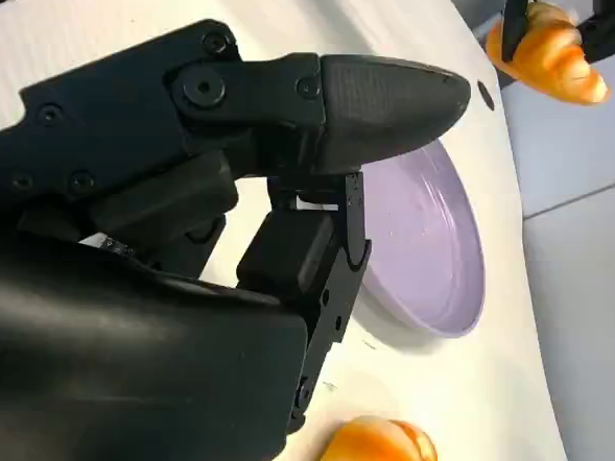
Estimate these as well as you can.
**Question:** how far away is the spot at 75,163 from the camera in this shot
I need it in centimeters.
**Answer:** I'd say 6.4 cm.

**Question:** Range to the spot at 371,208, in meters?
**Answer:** I'd estimate 0.297 m.

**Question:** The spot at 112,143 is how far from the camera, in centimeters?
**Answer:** That's 6.5 cm.

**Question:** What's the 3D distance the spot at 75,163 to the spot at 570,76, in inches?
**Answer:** Roughly 14.2 in.

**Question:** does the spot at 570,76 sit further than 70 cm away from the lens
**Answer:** no

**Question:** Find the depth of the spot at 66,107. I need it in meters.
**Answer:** The depth is 0.065 m.

